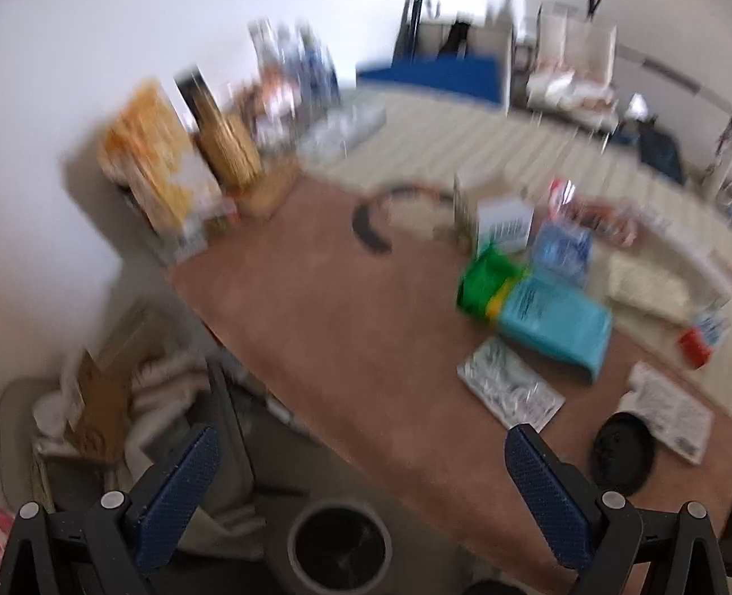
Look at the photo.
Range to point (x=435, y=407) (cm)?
Around 33.3 centimetres

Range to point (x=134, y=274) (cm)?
Around 71.1 centimetres

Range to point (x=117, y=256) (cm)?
Around 65.4 centimetres

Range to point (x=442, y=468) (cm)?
Around 29.7 centimetres

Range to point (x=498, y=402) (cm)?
Around 32.0 centimetres

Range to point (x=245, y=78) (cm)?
Around 68.9 centimetres

